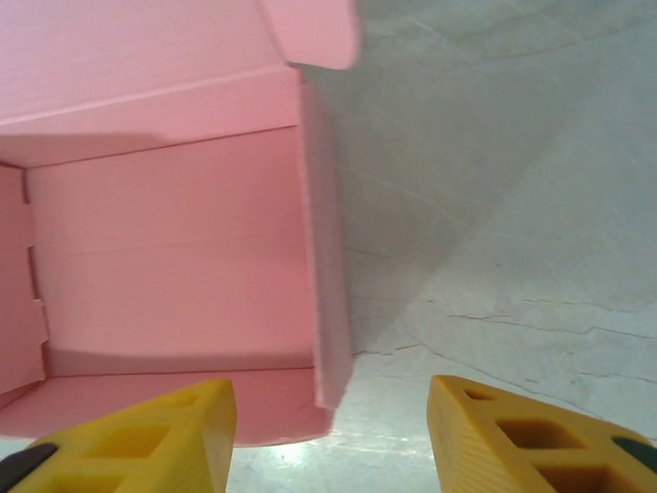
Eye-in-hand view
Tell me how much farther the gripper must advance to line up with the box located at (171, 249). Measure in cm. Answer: 9.0 cm
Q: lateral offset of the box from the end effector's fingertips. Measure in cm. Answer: Left 6.9 cm
